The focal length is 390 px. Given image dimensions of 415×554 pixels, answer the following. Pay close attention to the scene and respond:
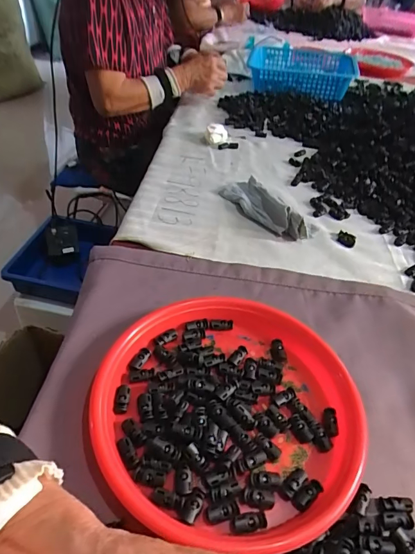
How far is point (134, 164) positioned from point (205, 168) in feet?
1.172

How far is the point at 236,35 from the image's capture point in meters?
1.536

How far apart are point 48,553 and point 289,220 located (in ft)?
1.743

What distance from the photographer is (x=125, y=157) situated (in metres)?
1.054

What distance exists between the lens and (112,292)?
50.3cm

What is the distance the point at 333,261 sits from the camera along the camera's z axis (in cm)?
60.0

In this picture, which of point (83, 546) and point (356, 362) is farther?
point (356, 362)

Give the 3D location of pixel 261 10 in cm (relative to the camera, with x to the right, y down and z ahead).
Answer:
(25.5, -125.0, 185.3)

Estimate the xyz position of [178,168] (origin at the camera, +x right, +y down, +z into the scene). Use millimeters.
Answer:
(-56, -210, 762)

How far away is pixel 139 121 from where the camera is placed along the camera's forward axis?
0.999 meters

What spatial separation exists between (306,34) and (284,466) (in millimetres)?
1936

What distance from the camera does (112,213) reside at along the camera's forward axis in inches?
43.04

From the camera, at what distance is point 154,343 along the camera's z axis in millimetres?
445

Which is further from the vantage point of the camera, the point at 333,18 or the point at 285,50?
the point at 333,18

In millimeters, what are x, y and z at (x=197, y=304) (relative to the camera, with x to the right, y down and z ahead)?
(-12, 33, 471)

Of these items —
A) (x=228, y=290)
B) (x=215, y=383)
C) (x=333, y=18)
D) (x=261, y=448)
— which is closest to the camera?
(x=261, y=448)

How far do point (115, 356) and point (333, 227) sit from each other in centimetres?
42.8

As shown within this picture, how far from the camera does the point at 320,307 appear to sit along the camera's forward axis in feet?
1.714

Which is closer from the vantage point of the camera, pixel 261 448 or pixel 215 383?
pixel 261 448

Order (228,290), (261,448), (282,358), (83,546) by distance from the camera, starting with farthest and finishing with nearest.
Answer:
(228,290) > (282,358) > (261,448) > (83,546)

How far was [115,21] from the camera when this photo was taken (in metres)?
0.755

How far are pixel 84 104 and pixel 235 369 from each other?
837mm

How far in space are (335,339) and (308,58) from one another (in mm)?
1068
